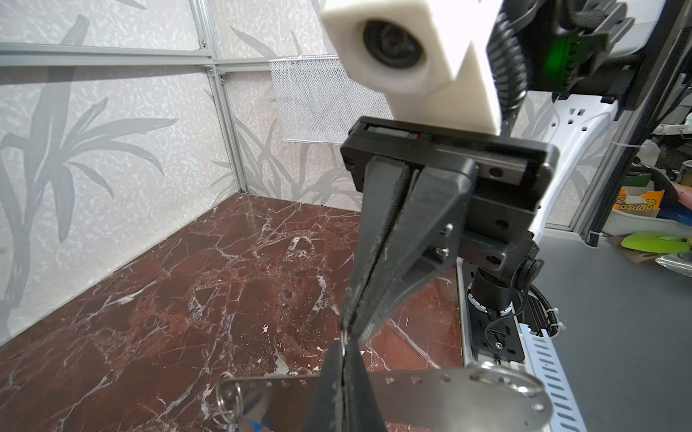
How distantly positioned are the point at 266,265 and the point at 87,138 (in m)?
0.434

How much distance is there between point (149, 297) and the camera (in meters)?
0.470

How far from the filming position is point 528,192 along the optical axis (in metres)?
0.111

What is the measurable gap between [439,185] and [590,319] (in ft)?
1.682

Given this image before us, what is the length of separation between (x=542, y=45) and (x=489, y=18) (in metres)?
0.131

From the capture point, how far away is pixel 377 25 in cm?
7.2

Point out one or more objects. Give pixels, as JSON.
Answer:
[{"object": "keyring", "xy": [344, 341]}]

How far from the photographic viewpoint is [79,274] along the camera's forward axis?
0.507 metres

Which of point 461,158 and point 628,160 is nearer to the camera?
point 461,158

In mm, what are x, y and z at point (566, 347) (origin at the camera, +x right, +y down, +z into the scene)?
(340, 190, 372)

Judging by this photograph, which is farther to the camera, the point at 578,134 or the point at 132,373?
the point at 132,373

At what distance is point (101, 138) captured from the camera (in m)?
0.516

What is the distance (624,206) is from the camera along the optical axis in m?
0.549

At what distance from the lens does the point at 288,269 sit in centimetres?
52.9

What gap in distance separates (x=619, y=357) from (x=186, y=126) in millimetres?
1014

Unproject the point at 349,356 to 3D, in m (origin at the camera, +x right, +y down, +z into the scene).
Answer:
(0.002, 0.044, 0.081)

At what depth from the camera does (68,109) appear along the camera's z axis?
0.465m

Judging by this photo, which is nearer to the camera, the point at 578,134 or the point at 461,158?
the point at 461,158
